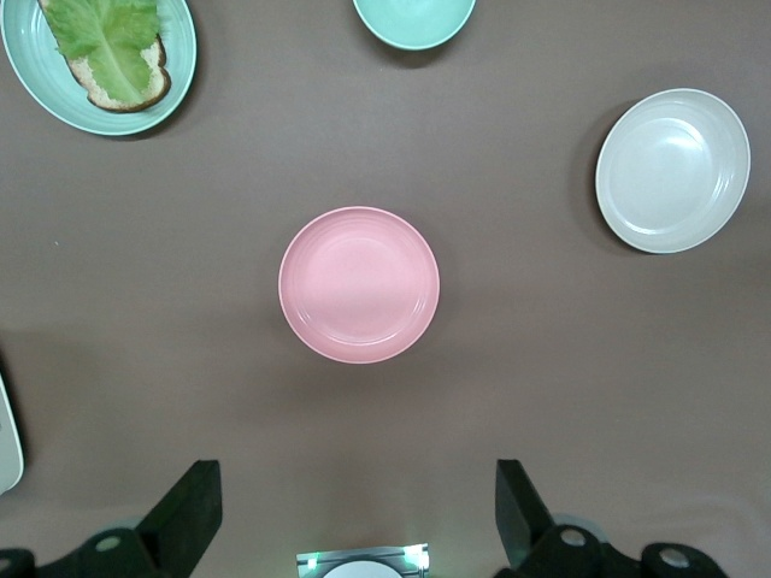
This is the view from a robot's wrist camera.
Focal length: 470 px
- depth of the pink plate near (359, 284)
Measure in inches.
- 23.4 inches
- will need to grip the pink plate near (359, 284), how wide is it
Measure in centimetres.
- 19.8 centimetres
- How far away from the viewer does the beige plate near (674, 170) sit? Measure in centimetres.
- 58.5 centimetres
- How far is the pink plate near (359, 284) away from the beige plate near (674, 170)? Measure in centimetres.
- 42.3 centimetres
